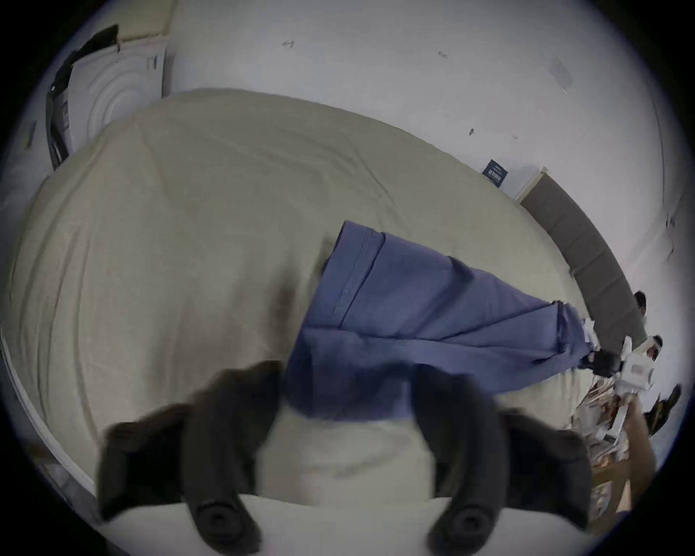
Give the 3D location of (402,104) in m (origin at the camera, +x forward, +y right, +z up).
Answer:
(0.702, 0.250, 0.804)

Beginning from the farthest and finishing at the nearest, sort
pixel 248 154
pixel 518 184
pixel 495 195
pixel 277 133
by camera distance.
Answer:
pixel 518 184, pixel 495 195, pixel 277 133, pixel 248 154

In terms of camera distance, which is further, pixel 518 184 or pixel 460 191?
pixel 518 184

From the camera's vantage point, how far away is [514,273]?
30.9cm

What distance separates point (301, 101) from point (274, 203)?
752mm

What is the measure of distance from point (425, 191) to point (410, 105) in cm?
76.0

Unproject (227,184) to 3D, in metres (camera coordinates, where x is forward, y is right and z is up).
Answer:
(0.176, -0.126, 0.099)

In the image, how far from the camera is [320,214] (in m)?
0.19

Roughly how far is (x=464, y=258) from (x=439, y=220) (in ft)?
0.24

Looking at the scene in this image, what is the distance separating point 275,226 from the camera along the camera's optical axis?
0.17 metres

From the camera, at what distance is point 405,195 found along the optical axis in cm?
28.9

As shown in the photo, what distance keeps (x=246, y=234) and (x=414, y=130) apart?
3.388 ft

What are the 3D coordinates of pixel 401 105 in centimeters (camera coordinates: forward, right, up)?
(70.5, 24.9, 80.5)

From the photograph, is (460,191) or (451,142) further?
(451,142)

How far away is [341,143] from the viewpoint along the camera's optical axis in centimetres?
34.1

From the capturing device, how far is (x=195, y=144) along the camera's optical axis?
0.668 feet

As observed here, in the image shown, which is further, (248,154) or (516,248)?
(516,248)

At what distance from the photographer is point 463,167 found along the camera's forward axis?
0.75 meters

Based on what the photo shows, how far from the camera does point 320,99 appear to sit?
0.69m

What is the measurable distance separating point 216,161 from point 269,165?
0.07 metres

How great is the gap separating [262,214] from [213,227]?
0.05 meters

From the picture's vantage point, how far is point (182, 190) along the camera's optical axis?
15.2 centimetres

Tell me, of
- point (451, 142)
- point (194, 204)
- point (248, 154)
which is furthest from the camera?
point (451, 142)
